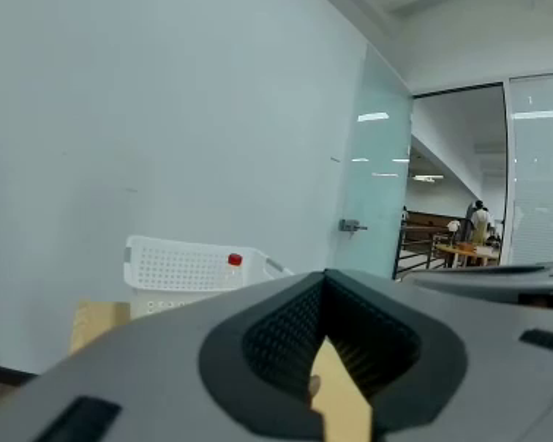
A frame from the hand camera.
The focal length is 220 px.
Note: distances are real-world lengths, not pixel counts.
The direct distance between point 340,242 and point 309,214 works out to 28 centimeters.
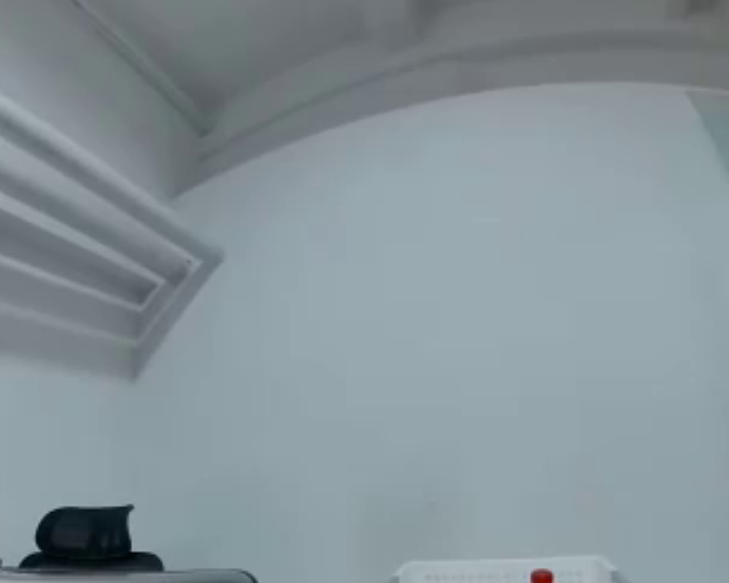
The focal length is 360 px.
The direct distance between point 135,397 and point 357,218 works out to 116 centimeters.
